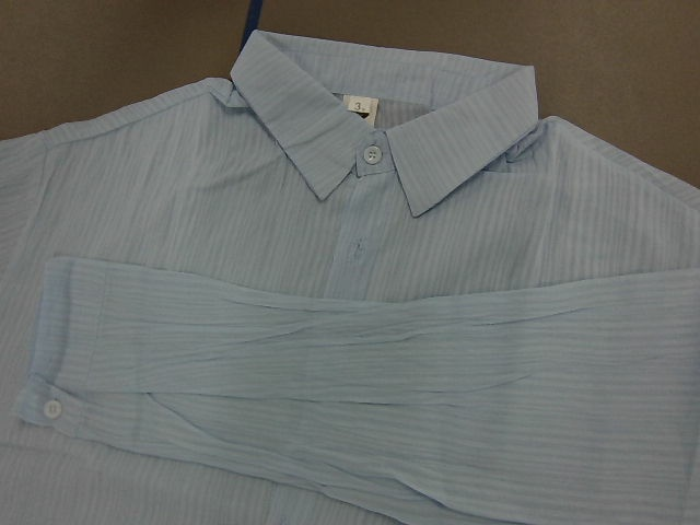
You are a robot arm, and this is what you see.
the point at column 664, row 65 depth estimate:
33.6 centimeters
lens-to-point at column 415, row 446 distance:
31.1 centimeters
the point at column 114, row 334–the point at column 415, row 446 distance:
21.7 centimeters
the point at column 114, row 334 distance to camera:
35.1 centimeters
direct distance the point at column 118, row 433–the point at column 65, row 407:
4.4 centimeters
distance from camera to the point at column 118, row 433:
33.7 centimeters
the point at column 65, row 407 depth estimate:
34.5 centimeters
